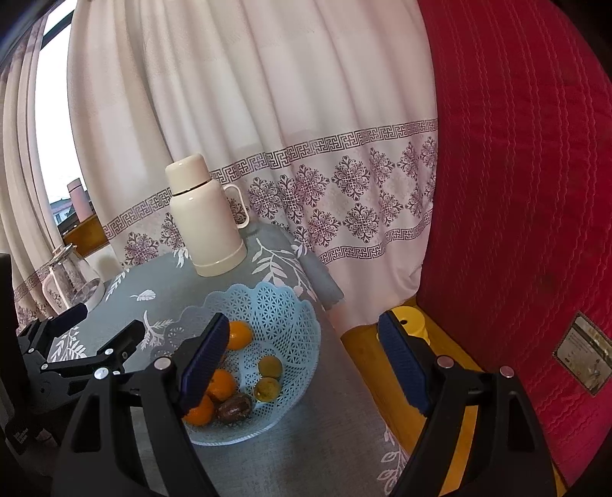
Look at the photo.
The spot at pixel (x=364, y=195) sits 734 millimeters from the camera.
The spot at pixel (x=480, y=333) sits 708 millimeters from the camera.
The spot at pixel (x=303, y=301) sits 254 millimeters from the camera.
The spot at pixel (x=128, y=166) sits 533 millimeters from the camera.
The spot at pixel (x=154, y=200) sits 602 millimeters from the camera.
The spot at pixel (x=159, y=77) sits 441 millimeters from the camera.
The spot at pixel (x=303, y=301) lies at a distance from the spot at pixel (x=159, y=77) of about 726 millimeters.
